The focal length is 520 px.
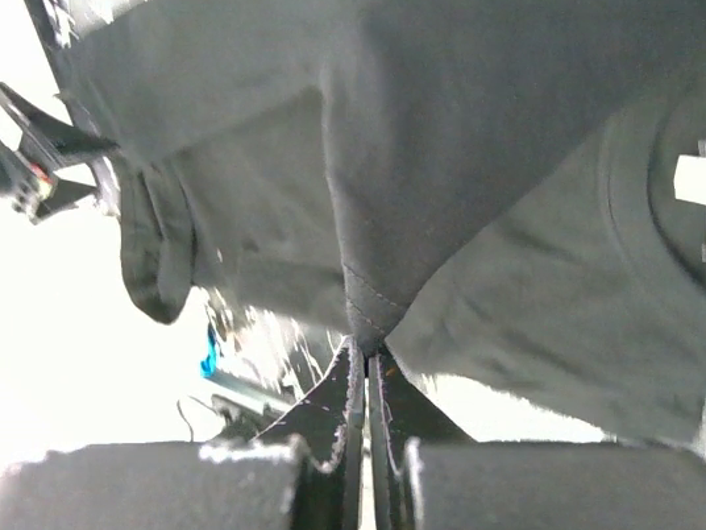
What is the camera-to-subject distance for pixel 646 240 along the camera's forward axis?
27.1 cm

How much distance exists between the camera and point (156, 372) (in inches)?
35.50

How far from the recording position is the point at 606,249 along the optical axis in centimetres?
28.8

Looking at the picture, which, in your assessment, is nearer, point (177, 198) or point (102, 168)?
point (177, 198)

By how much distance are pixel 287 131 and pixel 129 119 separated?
0.269 m

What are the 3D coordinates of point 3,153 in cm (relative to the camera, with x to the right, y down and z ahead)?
(-33.5, -10.6, 50.6)

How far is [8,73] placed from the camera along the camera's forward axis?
62.3cm

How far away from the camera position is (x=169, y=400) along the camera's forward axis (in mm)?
899

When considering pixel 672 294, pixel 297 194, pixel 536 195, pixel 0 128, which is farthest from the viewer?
pixel 0 128

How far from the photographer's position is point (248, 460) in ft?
0.124

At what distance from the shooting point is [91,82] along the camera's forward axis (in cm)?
62.8

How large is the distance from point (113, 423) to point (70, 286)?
0.252 meters

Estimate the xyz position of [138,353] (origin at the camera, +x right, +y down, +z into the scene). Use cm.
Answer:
(-36.6, 15.3, 89.2)

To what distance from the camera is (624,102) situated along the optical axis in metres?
0.239

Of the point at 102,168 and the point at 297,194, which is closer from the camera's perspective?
the point at 297,194

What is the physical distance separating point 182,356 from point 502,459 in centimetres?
81.8

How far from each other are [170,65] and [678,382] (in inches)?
19.52

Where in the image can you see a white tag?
(701, 181)
